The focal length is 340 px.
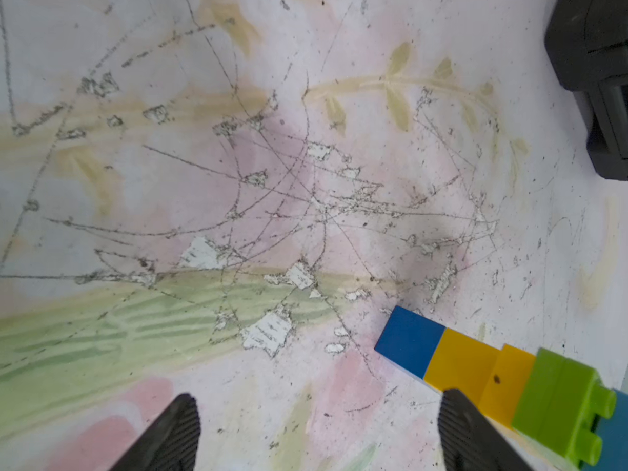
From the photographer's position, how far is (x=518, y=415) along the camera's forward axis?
5.34 inches

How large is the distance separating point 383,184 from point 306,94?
0.072 meters

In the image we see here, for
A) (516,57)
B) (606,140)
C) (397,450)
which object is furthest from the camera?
(606,140)

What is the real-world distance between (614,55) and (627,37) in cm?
1.5

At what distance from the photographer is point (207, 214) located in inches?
5.98

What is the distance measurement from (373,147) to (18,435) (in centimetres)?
19.5

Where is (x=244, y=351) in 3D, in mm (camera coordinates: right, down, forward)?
(-34, 53, 173)

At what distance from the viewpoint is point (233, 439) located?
17.7 centimetres

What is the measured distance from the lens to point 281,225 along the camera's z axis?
6.85 inches

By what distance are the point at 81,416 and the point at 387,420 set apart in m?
0.188

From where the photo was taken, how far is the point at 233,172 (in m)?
0.156

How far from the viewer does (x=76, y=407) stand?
0.444ft

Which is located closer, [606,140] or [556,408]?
[556,408]

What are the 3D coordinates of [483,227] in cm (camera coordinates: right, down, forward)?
(14.2, -0.7, 28.6)

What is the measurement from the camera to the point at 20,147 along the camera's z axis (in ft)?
0.372

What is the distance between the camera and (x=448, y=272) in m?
0.267

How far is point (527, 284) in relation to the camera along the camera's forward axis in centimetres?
35.0

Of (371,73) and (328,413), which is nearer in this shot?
(371,73)

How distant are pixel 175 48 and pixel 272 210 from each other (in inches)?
2.99

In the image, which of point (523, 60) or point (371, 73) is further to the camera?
point (523, 60)

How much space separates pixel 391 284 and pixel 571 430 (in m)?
0.120

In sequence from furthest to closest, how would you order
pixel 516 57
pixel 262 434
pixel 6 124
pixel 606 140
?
1. pixel 606 140
2. pixel 516 57
3. pixel 262 434
4. pixel 6 124

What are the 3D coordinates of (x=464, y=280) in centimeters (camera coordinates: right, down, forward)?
(12.3, 3.4, 28.0)
